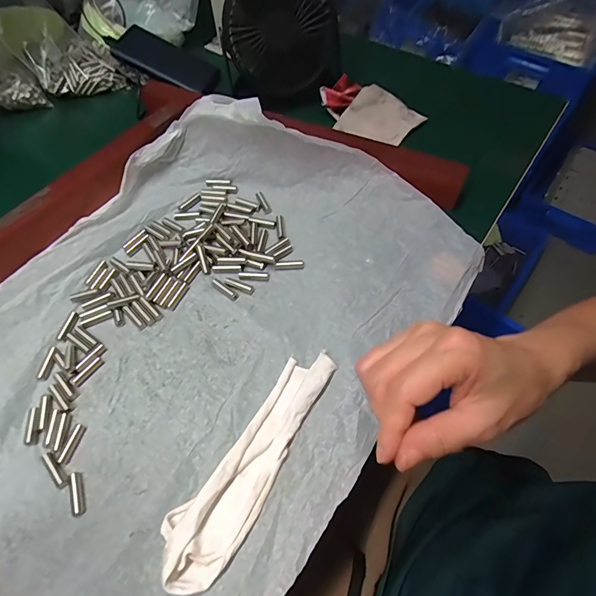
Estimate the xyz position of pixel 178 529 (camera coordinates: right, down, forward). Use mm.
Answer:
(-78, 151, 247)

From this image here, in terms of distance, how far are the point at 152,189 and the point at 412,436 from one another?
377 mm

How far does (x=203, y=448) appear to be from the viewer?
0.28 meters

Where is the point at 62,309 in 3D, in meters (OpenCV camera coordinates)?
(-0.217, 0.011, 0.348)

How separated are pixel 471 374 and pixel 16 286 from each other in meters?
0.41

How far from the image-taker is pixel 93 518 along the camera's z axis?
0.27m

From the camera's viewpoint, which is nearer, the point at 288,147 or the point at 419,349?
the point at 419,349

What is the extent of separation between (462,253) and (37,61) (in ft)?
1.91

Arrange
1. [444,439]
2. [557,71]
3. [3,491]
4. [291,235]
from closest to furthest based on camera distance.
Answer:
[444,439], [3,491], [291,235], [557,71]

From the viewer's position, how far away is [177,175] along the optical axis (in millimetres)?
430

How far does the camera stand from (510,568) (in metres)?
0.26

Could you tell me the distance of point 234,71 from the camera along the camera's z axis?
0.45 metres

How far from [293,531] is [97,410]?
180 mm

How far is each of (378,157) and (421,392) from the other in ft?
0.90

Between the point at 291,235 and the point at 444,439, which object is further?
the point at 291,235

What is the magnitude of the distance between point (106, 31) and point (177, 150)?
0.23m

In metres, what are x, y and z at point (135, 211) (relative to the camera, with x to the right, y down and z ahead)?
(-0.174, -0.092, 0.405)

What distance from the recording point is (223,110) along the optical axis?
381 millimetres

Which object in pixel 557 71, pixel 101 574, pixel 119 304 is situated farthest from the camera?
pixel 557 71

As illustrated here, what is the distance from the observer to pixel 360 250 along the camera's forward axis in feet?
1.18

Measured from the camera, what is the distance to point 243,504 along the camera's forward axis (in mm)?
263

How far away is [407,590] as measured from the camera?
328mm

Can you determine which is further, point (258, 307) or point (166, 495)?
point (258, 307)
